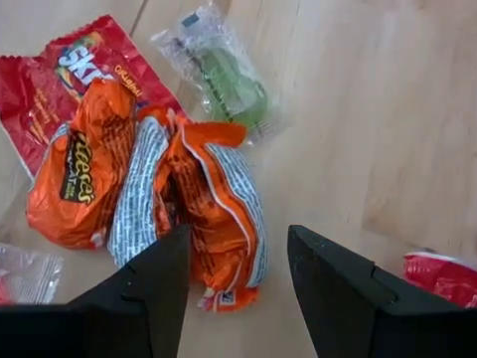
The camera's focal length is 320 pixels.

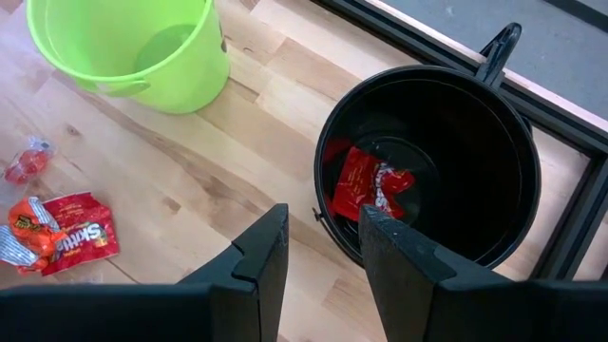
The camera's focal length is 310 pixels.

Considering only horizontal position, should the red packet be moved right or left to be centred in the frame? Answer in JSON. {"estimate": "right"}
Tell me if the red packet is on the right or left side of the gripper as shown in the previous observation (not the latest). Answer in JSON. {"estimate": "left"}
